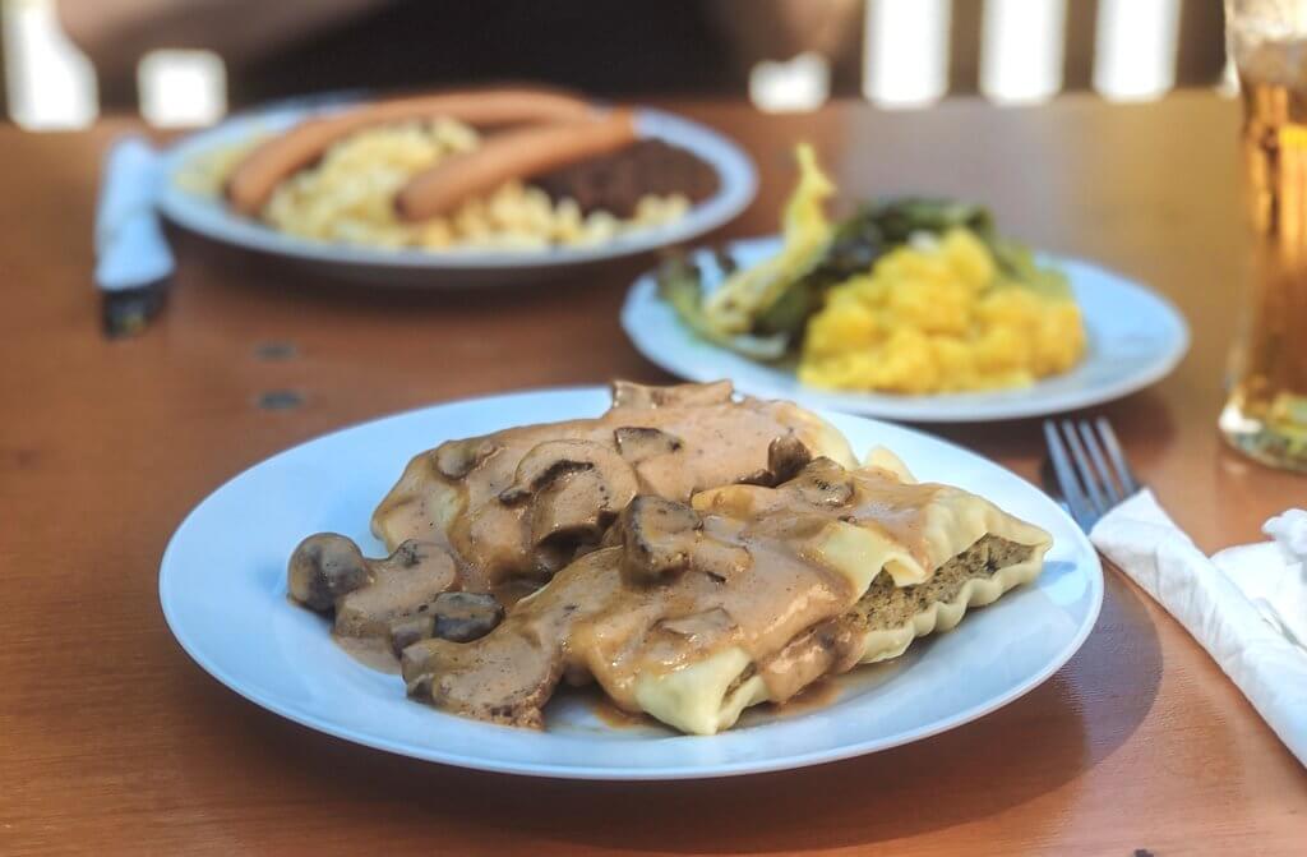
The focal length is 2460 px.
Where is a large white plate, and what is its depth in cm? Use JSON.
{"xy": [578, 742], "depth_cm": 68.0}
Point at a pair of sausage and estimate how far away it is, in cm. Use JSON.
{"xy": [453, 175], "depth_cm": 105.8}
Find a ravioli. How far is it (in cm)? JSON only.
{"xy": [738, 595], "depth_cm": 70.3}
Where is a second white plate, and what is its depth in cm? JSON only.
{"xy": [447, 261], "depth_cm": 101.4}
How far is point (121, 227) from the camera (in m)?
1.078
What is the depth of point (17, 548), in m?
0.823
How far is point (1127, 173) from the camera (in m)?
1.258
